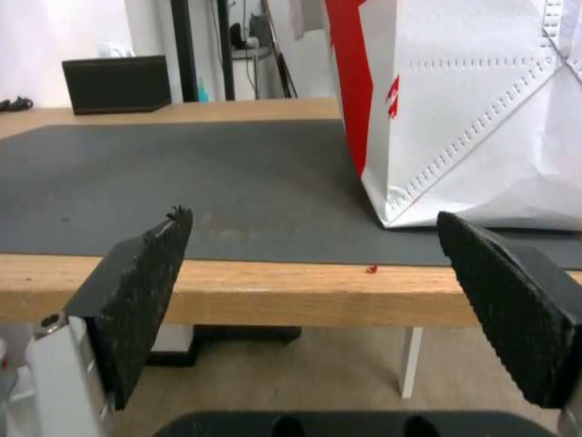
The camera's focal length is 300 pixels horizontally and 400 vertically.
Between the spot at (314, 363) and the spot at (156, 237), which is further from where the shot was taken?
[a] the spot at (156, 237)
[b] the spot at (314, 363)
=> b
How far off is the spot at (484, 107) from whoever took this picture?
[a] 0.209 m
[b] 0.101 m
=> a
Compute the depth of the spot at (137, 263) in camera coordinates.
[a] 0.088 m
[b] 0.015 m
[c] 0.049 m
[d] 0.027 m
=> a
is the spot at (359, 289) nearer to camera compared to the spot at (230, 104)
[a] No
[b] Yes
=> b
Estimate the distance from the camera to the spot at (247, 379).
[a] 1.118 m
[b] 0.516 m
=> a
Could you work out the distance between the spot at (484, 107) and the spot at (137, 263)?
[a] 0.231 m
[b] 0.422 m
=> a
